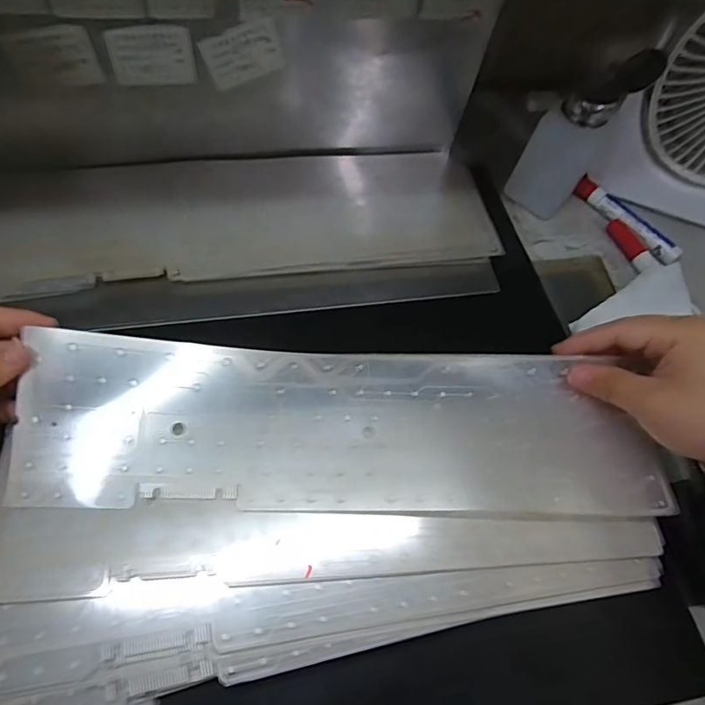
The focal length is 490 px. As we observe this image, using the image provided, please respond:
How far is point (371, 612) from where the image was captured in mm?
263

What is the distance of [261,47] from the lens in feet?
1.34

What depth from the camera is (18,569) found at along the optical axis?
9.82 inches

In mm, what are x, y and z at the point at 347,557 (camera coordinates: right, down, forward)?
(-3, 124, 275)

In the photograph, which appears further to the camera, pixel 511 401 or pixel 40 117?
pixel 40 117

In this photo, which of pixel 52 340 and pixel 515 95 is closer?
pixel 52 340

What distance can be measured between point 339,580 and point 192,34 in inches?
15.69

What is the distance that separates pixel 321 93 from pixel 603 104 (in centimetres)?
22.6

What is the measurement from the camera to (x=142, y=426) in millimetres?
303

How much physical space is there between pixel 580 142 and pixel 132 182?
385 mm

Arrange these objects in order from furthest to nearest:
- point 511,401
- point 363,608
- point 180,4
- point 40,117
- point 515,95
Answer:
point 515,95, point 40,117, point 180,4, point 511,401, point 363,608

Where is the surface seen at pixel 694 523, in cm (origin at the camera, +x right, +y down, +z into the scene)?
(22.2, 11.5, 31.9)

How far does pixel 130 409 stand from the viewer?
0.31m

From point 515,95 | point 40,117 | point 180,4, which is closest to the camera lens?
point 180,4

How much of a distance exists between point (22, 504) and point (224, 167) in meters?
0.32

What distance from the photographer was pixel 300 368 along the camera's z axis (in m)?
0.34

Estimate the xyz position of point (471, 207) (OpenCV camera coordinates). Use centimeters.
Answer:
(10.8, -12.8, 49.3)

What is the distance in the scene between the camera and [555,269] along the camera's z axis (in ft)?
1.56

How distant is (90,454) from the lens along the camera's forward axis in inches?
11.24

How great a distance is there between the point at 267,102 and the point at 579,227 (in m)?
0.31

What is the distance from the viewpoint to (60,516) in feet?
0.88

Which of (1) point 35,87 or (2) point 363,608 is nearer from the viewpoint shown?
(2) point 363,608

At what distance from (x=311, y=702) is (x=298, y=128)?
0.45 metres
